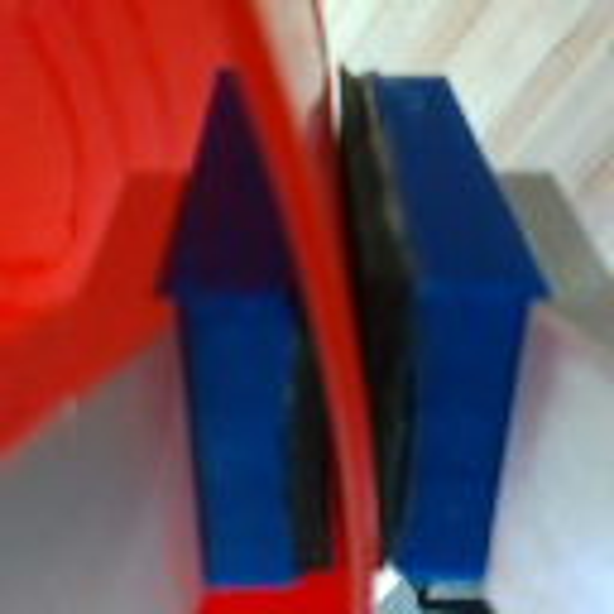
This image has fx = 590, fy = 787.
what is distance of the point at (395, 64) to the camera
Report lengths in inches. 23.0 inches
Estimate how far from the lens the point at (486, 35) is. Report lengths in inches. 22.6 inches
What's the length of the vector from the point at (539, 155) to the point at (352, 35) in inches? 8.6 inches
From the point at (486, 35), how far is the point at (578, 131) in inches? 5.1 inches
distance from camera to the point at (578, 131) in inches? 24.2 inches
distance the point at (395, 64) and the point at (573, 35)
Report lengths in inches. 6.8 inches
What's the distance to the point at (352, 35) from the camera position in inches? 22.6 inches
